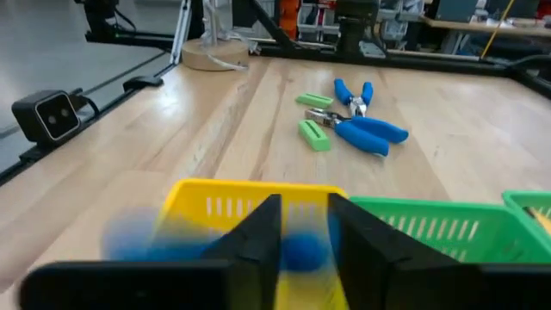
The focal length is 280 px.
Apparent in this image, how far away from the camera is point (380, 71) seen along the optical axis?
60.4cm

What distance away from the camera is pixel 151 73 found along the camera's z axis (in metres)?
0.511

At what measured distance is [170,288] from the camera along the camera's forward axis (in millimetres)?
36

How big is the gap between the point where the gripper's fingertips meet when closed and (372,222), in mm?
35

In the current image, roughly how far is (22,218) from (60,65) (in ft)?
11.108

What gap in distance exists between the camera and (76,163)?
11.28 inches

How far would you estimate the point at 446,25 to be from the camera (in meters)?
1.874

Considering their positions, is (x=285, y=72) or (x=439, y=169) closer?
(x=439, y=169)

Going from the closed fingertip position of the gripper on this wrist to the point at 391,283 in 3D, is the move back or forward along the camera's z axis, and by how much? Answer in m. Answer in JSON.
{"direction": "back", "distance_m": 0.051}

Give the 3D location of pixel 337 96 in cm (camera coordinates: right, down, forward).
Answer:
(10.1, -10.0, 45.7)

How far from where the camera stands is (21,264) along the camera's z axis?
191 millimetres

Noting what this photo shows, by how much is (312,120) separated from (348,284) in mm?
301

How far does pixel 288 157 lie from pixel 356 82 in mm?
301

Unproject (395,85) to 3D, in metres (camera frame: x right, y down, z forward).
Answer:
(0.230, -0.137, 0.536)

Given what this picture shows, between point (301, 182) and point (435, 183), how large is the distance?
0.141m

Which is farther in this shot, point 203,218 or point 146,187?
point 146,187

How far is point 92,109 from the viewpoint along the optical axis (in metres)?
0.376

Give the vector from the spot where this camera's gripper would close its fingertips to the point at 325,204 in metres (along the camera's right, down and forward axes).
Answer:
(0.023, 0.013, 0.078)

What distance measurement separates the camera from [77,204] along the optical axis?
239mm

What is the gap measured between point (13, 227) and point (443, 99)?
59.2cm

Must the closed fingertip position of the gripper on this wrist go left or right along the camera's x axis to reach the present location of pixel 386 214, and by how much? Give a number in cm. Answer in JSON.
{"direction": "right", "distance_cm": 6.0}

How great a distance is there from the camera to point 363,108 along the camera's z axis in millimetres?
407

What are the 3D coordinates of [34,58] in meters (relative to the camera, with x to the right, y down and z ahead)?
(-2.569, -1.047, 2.928)

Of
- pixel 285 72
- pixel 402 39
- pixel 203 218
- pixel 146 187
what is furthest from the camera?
pixel 402 39

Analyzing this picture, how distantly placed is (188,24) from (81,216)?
0.506m

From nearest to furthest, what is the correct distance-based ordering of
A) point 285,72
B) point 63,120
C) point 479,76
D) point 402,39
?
point 63,120
point 285,72
point 479,76
point 402,39

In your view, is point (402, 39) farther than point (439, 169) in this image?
Yes
